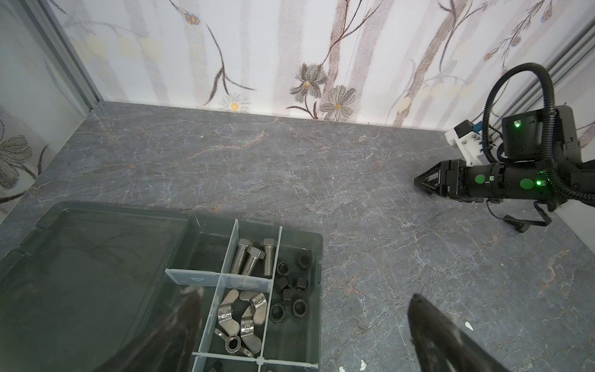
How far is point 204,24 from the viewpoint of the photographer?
42.3 centimetres

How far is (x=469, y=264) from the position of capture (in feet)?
1.289

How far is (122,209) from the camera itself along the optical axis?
1.086 ft

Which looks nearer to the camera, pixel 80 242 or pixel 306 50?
pixel 80 242

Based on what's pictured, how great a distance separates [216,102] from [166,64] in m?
0.123

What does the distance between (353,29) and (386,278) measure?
0.490 metres

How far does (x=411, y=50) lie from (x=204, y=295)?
653 millimetres

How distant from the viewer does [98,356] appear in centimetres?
23.2

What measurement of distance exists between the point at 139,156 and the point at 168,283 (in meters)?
0.265

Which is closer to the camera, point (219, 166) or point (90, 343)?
point (90, 343)

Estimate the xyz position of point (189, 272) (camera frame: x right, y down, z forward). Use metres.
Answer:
(-0.137, 0.098, 0.245)

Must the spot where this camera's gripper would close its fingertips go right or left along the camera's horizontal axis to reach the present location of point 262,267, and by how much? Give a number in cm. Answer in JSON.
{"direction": "left", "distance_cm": 6.0}

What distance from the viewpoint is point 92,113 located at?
0.439 meters

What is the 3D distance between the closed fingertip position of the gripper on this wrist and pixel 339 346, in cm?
24.3

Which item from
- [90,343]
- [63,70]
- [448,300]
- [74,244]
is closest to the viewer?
[90,343]

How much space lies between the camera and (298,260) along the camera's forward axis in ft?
1.051

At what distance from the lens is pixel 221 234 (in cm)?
33.0

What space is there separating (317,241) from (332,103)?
1.333 ft

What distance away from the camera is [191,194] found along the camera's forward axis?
37.1cm

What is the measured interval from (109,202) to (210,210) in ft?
0.512

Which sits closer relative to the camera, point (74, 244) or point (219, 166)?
point (74, 244)

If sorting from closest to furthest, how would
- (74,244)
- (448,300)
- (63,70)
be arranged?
(74,244), (448,300), (63,70)

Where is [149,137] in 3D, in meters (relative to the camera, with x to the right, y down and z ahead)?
(-0.322, -0.089, 0.430)

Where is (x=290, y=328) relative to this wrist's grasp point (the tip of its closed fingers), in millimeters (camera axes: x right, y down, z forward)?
(-17, 129, 183)

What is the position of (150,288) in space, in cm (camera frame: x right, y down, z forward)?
(-20.6, 13.1, 27.8)

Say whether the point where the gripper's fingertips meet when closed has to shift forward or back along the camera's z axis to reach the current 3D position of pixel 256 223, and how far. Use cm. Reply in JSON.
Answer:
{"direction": "forward", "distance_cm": 21.5}

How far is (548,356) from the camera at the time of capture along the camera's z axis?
0.321 metres
